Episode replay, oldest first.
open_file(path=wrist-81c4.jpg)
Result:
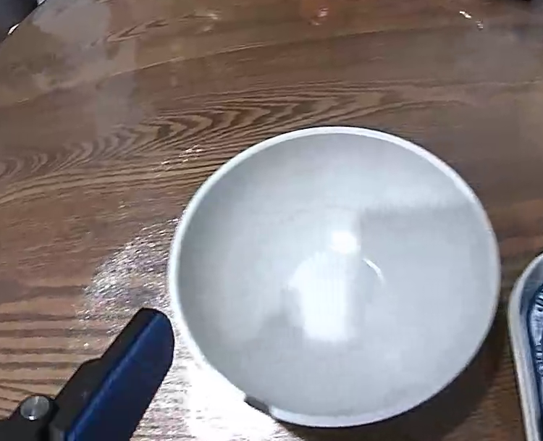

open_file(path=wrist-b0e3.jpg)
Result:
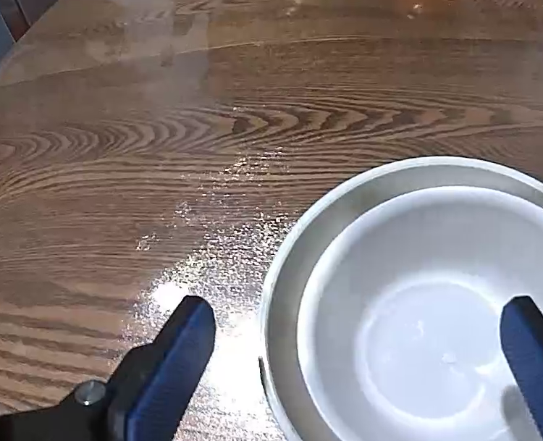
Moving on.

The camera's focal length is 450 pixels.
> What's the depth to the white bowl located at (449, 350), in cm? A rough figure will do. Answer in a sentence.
From where the picture was taken, the white bowl located at (449, 350) is about 18 centimetres away.
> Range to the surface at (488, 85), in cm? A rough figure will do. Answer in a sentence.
The range from the camera to the surface at (488, 85) is 27 centimetres.
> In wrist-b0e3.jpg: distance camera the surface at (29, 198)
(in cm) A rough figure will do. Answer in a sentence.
The image puts the surface at (29, 198) at a depth of 28 centimetres.
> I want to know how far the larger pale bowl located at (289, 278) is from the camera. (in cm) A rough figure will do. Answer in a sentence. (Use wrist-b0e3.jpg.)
From where the picture was taken, the larger pale bowl located at (289, 278) is about 16 centimetres away.
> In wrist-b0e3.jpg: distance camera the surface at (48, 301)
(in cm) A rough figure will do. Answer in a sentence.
The range from the camera to the surface at (48, 301) is 24 centimetres.
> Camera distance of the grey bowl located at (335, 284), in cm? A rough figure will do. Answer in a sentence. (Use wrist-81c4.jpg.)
Relative to the camera, the grey bowl located at (335, 284) sits at a depth of 24 centimetres.
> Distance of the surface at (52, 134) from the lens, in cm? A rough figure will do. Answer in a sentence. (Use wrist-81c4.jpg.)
Seen from the camera, the surface at (52, 134) lies at a depth of 34 centimetres.
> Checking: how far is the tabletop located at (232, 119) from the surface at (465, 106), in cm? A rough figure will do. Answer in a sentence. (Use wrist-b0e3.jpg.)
The straight-line distance between the tabletop located at (232, 119) and the surface at (465, 106) is 15 centimetres.
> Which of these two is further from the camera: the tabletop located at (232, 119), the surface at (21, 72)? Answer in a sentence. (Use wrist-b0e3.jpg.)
Given the tabletop located at (232, 119) and the surface at (21, 72), the farther one from the lens is the surface at (21, 72).
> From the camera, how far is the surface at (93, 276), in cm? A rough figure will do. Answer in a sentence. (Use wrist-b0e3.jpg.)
The distance from the camera to the surface at (93, 276) is 24 centimetres.
